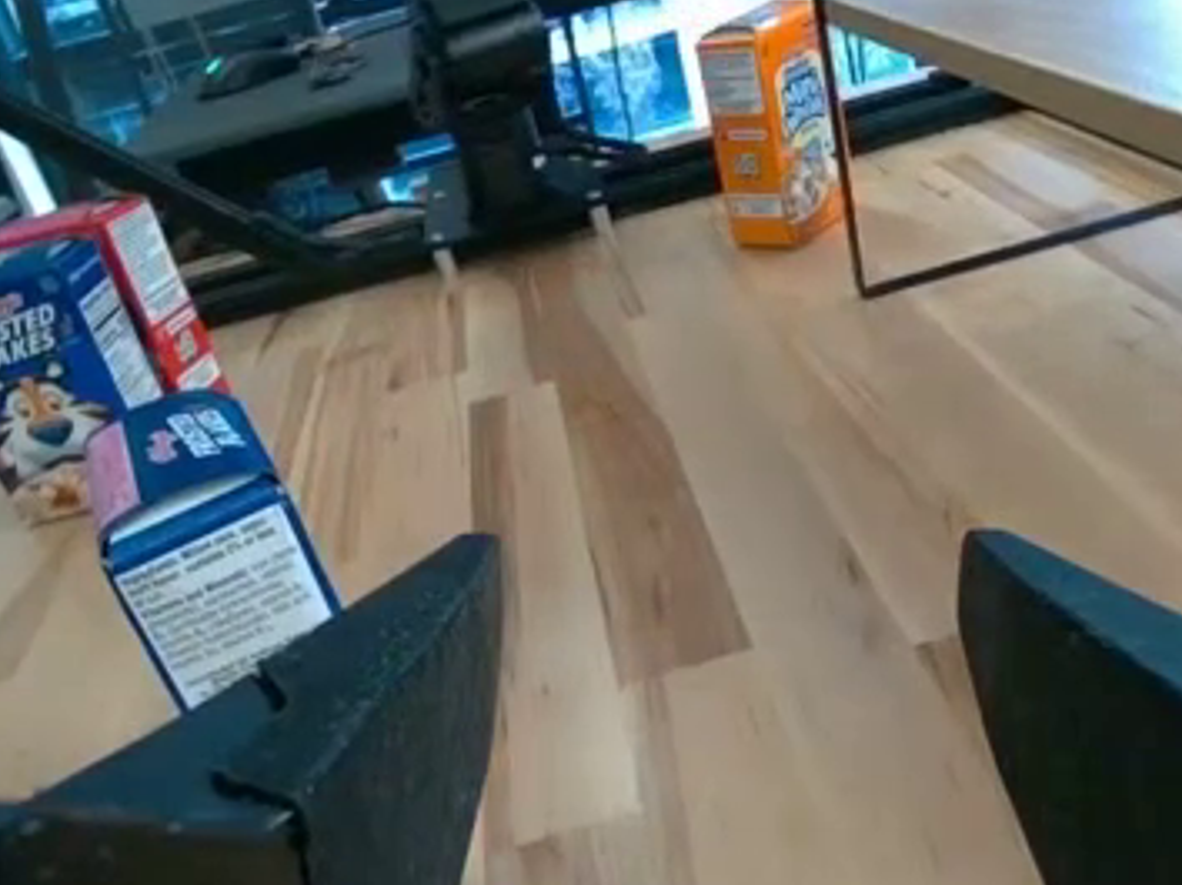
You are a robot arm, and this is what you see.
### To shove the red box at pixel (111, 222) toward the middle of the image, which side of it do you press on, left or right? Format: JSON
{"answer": "left"}

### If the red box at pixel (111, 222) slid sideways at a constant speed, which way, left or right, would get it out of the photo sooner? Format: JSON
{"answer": "left"}

